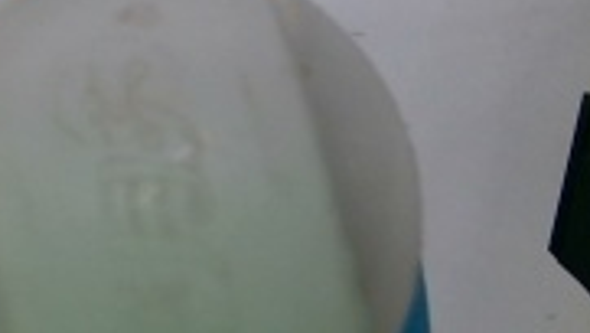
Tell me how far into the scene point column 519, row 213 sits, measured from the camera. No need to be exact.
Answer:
roughly 26 cm
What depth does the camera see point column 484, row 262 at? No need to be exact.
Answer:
roughly 26 cm
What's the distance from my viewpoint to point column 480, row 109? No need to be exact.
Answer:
roughly 27 cm
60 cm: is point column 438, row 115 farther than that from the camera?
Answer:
nope
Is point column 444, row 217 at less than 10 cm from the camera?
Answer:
nope
